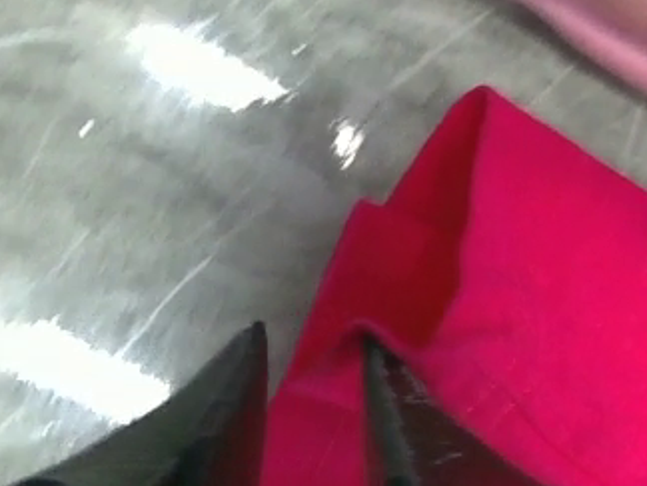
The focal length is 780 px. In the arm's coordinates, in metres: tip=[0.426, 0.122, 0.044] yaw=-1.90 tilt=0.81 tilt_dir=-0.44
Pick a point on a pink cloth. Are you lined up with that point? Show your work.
Pink cloth: at (628, 353)
Spot straight below the gripper: (307, 332)
Gap right in the image ≈ 0.072 m
Gap up in the image ≈ -0.005 m
Image right, in the arm's axes = (cos(yaw), sin(yaw)) = (cos(-1.90), sin(-1.90)) = (-0.323, -0.946)
Image up, in the arm's axes = (-sin(yaw), cos(yaw)) = (0.946, -0.323)
Move = gap right × image right + gap up × image up = 0.072 × (-0.323, -0.946) + (-0.005) × (0.946, -0.323) = (-0.028, -0.066) m
New position = tip + move = (0.426, 0.122) + (-0.028, -0.066) = (0.398, 0.056) m
Distance to move = √((-0.028)² + (-0.066)²) = 0.072 m
Lined up (within 0.02 m)? 0.072 ≥ 0.02, so no
